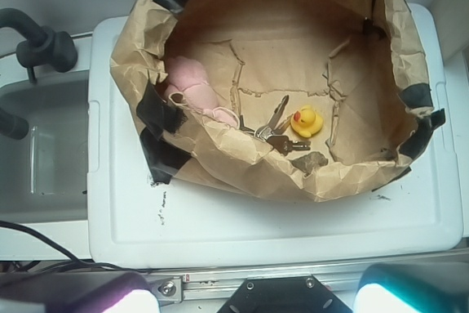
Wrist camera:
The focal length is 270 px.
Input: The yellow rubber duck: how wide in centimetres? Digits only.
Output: 2.9
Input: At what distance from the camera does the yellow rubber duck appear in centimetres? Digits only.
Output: 27.3
